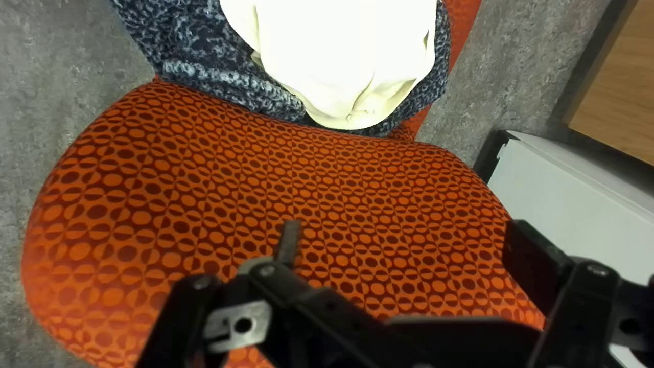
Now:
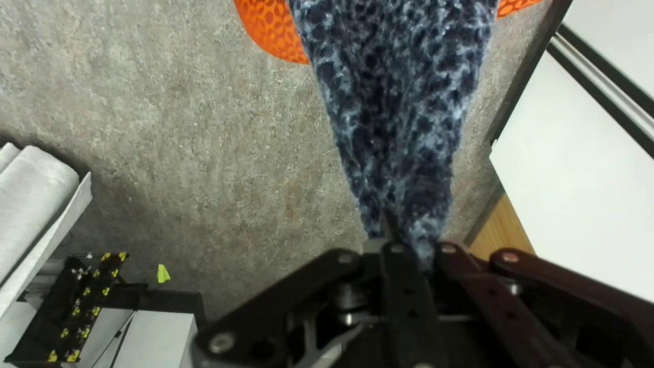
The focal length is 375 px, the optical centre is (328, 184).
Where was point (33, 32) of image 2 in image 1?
out of view
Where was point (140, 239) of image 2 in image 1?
out of view
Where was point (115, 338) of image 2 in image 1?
out of view
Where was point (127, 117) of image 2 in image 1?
out of view
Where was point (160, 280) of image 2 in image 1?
out of view
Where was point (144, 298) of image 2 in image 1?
out of view
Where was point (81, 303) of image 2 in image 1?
out of view
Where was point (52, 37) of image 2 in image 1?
out of view
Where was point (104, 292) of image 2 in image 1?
out of view
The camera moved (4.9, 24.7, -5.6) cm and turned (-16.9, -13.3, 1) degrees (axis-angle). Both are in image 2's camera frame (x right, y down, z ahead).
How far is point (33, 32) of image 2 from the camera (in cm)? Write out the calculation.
In image 1: out of view, so can't triangulate
Estimated depth ≈ 138.6 cm
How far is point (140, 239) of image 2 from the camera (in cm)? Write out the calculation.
In image 1: out of view, so can't triangulate
Estimated depth ≈ 224.2 cm
